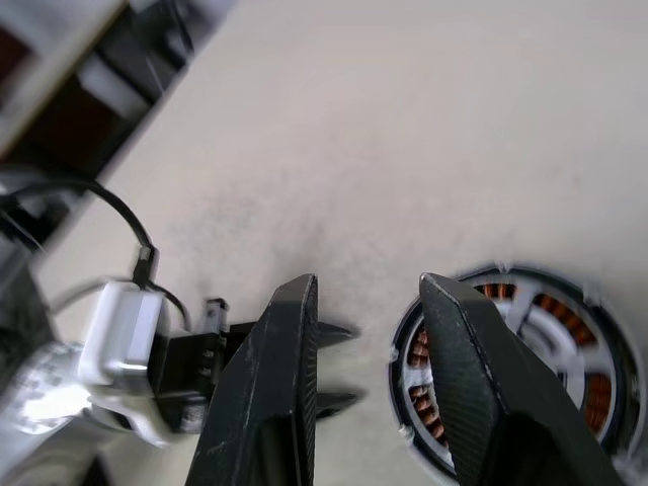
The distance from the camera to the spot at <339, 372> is 222 millimeters.
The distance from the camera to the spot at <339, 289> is 249 millimeters.
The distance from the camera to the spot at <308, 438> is 64 millimeters.
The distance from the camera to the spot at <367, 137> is 299 millimeters.
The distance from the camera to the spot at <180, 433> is 212 millimeters.
